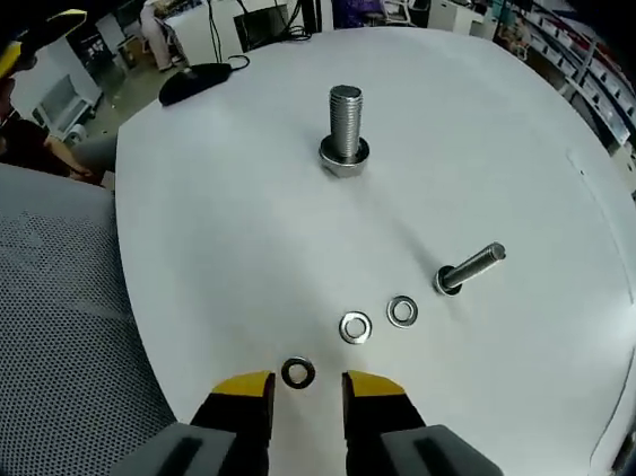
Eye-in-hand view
Query: Suppose a camera move to centre the black mouse is too large. Which side of centre will the black mouse end up on, left or right?
Result: right
Query: To guide a person at the camera from the washer at (354, 316) to the black mouse, do I say go left or right?
Result: left
Query: Treating the picture as a map oriented with south at the top, which is further south: the black mouse or the washer at (354, 316)?
Result: the black mouse
Query: With equal real widths, which would appear wider in the image: the washer at (354, 316) or the black mouse?
Result: the washer
